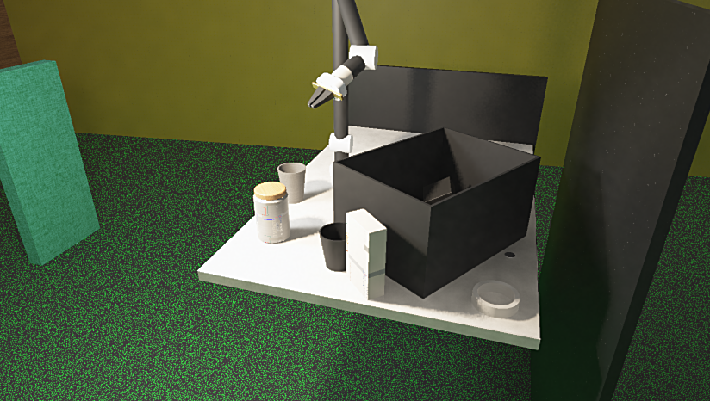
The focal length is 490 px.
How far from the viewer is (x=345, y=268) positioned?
3.671ft

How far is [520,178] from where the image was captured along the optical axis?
1137 mm

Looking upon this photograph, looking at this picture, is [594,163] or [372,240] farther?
[594,163]

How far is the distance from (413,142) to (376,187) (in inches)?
12.04

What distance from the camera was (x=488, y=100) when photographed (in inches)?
72.98

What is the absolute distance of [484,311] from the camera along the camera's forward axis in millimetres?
985

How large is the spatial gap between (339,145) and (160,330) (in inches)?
50.70

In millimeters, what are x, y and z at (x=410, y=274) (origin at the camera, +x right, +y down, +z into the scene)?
(119, 159, 1039)

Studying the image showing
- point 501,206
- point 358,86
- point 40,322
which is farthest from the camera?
point 40,322

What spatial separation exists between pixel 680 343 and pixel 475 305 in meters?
1.668

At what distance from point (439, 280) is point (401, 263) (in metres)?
0.088

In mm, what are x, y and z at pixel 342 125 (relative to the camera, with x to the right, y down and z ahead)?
(-38, -233, 1510)

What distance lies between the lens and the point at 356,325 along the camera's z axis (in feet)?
7.274

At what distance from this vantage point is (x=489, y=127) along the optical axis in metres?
1.897

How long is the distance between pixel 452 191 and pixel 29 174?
7.395 ft

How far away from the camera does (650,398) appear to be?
6.084 feet

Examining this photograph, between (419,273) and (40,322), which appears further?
(40,322)

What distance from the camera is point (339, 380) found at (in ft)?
6.333

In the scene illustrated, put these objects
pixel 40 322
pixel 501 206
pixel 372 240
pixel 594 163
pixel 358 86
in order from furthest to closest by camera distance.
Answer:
pixel 40 322 > pixel 358 86 > pixel 594 163 > pixel 501 206 > pixel 372 240

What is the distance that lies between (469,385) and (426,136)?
3.616 feet

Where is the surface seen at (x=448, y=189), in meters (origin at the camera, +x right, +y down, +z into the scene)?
(0.243, -0.028, 1.268)

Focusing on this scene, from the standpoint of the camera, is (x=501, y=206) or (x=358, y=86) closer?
(x=501, y=206)

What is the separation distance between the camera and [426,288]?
1027 millimetres
